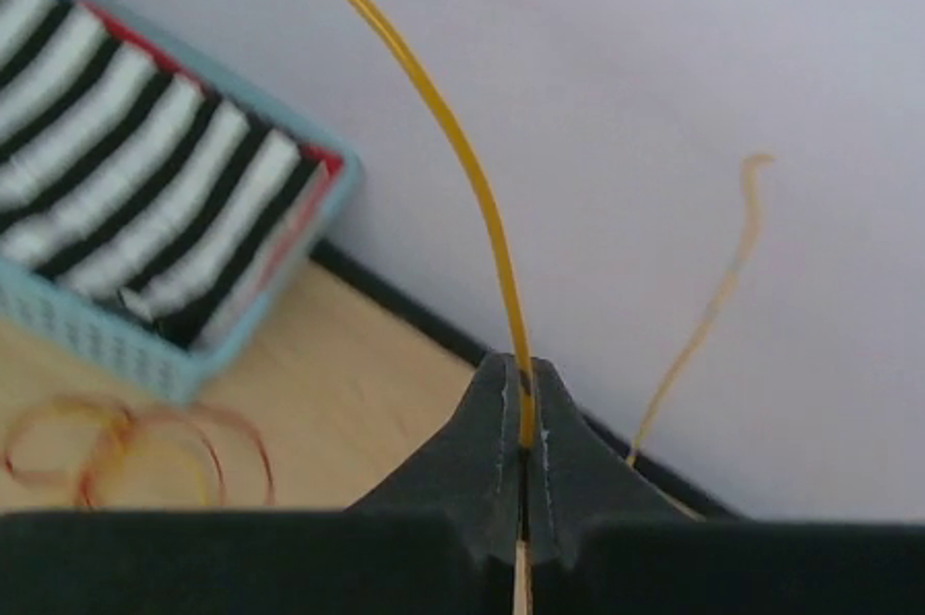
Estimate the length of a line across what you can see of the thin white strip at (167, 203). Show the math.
Real span ≈ 15.6 cm
Edge pixels: (85, 294), (245, 118)
Span in the image = √((245 − 85)² + (294 − 118)²) = 238 px
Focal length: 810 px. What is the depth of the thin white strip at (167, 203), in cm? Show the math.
Distance = focal length × real span ÷ span in the image = 810 × 15.6 ÷ 238 = 53.1 cm
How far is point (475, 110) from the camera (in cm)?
52.0
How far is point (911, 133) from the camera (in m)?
0.426
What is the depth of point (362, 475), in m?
0.546
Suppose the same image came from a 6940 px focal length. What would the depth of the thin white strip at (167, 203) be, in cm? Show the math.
Distance = focal length × real span ÷ span in the image = 6940 × 15.6 ÷ 238 = 454.9 cm
